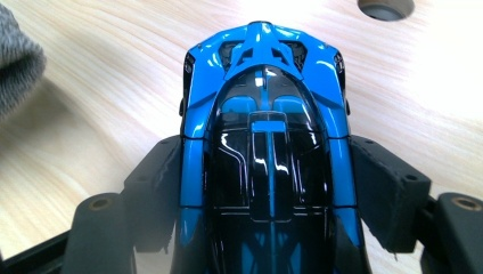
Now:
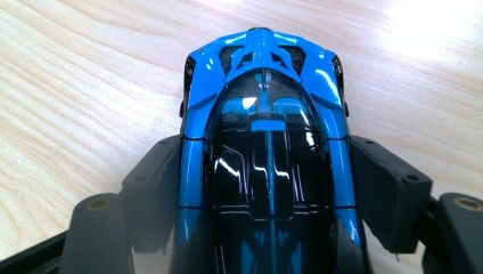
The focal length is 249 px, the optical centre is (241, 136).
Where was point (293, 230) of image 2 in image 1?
moved
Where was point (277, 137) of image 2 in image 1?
moved
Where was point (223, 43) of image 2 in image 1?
moved
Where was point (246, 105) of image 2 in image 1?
moved
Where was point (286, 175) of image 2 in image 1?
moved
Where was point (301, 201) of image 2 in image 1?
moved
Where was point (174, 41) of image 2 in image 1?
hidden
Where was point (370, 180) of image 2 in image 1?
on the gripper
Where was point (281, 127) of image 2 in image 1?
moved
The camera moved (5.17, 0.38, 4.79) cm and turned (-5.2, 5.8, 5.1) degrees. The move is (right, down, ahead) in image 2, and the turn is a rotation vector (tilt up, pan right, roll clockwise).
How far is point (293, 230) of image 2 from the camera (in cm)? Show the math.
In image 1: it moved, so can't triangulate
Estimated depth ≈ 7.4 cm
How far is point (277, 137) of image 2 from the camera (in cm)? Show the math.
In image 1: it moved, so can't triangulate
Estimated depth ≈ 7.9 cm
